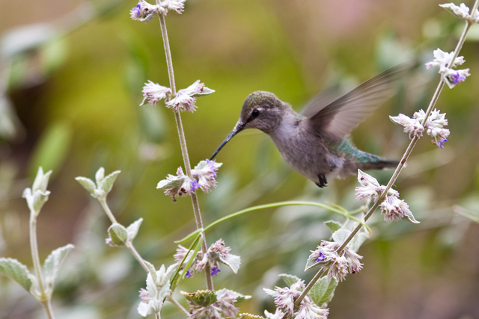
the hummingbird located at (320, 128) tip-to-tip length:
107 mm
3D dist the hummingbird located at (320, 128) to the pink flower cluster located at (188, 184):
148 mm
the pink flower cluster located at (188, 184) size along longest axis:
29 mm
